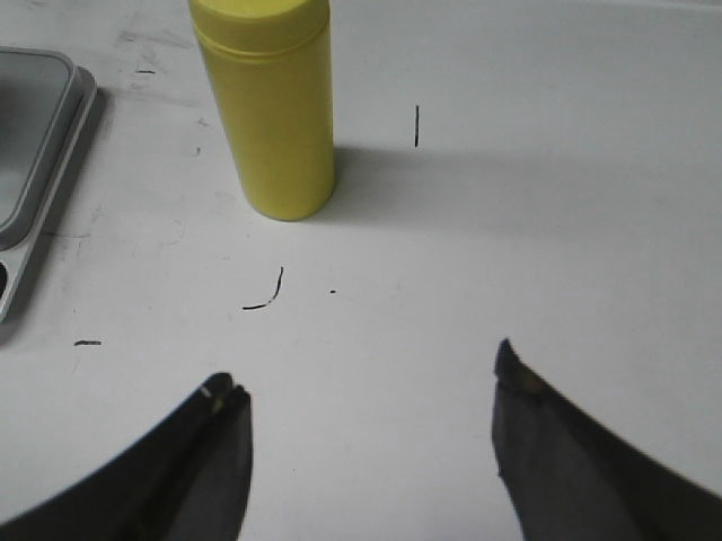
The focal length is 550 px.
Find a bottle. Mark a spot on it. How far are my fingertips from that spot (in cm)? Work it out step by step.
Where the fingertips would meet: pixel (371, 409), depth: about 11.7 cm
Bottle: pixel (264, 47), depth: about 23.9 cm
Ahead = object depth - fingertip depth = 23.9 - 11.7 = 12.2 cm
Right of the fingertips: about -4.3 cm
Down from the fingertips: about -12.2 cm
Total distance = sqrt(ahead^2 + right^2 + down^2) = sqrt(12.2^2 + (-4.3)^2 + (-12.2)^2) = 17.8 cm
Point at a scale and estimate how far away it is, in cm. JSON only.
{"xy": [46, 92], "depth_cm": 36.4}
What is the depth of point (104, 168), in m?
0.383
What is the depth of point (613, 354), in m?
0.331
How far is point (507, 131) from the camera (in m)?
0.406
